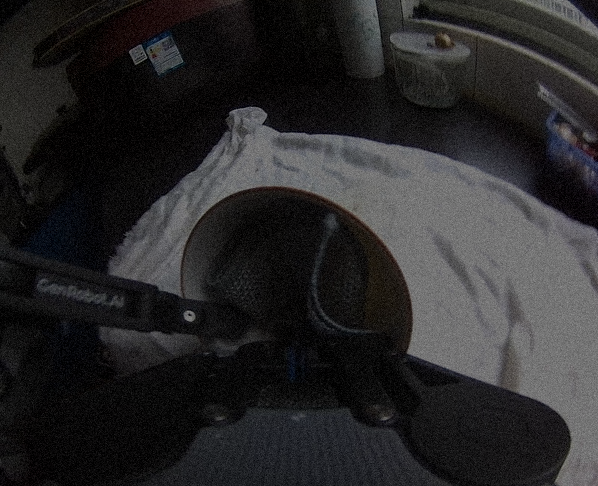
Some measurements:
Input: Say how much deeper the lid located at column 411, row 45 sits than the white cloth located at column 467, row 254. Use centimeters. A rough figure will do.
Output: 6 cm.
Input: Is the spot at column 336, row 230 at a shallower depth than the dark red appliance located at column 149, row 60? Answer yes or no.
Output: Yes.
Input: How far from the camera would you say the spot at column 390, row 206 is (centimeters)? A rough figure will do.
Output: 21 cm.
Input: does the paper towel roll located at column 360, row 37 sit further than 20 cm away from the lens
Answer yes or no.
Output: Yes.
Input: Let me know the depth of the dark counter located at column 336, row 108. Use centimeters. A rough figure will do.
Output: 32 cm.
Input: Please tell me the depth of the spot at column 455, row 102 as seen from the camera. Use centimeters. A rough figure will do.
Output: 28 cm.
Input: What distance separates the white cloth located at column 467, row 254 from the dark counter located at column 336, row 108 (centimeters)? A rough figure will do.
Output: 25 cm.
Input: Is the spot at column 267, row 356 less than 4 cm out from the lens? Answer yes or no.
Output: No.
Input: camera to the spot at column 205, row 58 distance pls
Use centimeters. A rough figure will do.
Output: 32 cm.
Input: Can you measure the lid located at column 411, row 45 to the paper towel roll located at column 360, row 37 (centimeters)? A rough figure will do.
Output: 11 cm.
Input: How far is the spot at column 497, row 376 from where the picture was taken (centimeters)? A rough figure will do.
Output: 12 cm.
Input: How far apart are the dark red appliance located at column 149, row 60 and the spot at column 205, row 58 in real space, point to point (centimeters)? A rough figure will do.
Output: 9 cm.
